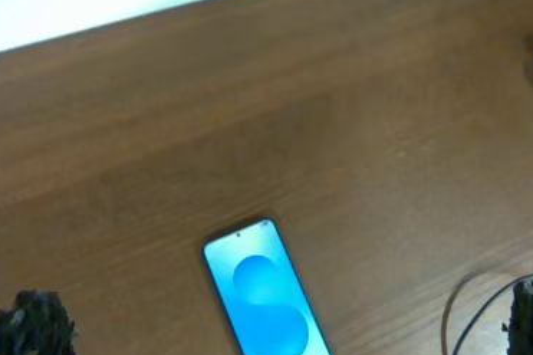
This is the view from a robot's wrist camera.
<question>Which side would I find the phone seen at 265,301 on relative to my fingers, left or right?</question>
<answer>Left.</answer>
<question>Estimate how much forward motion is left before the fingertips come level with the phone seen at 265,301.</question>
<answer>10.2in.</answer>
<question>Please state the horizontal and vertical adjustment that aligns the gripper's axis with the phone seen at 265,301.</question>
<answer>Left by 1.0in, down by 9.6in.</answer>
